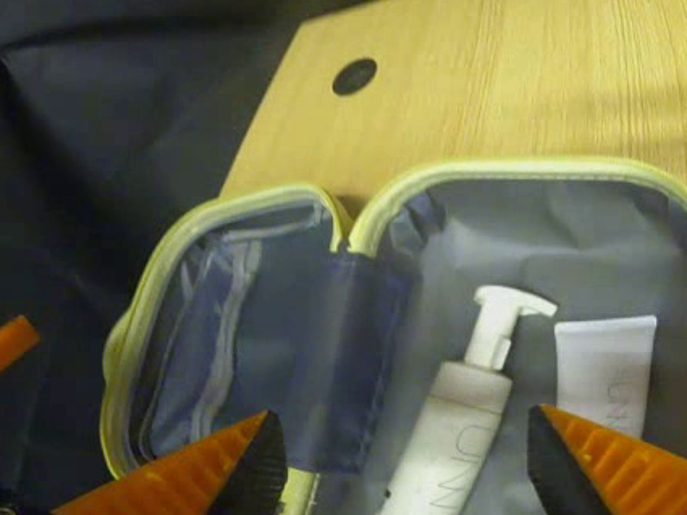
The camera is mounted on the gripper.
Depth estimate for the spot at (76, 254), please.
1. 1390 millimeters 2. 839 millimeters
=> 2. 839 millimeters
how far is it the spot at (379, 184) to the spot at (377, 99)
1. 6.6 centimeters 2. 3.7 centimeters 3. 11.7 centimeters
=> 3. 11.7 centimeters
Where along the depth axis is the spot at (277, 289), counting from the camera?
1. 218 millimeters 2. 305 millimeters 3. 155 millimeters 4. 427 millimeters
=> 4. 427 millimeters
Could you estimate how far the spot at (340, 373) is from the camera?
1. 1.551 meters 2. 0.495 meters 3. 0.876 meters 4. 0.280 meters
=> 4. 0.280 meters
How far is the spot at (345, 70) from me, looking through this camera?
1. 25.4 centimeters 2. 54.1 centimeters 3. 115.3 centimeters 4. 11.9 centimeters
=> 2. 54.1 centimeters
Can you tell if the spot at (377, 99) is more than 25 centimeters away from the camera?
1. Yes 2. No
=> 1. Yes
